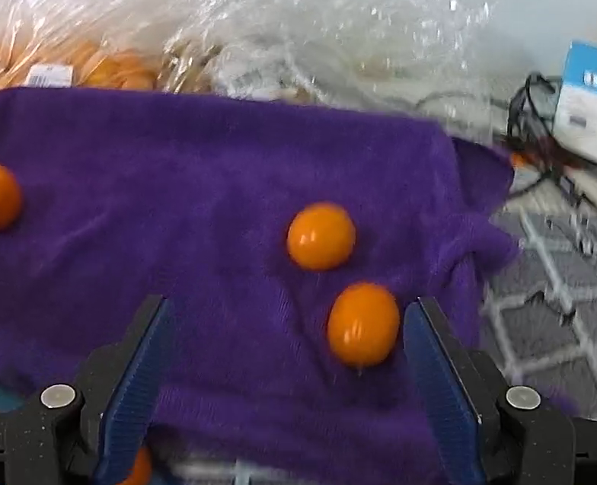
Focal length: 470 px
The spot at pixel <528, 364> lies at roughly 8.0 inches from the camera.
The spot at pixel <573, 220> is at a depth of 10.9 inches.
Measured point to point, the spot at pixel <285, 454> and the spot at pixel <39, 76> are 13.4 inches apart.
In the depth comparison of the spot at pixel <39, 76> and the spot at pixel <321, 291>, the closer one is the spot at pixel <321, 291>.
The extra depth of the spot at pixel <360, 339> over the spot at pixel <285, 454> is 1.1 inches.
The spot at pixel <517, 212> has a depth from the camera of 10.9 inches.
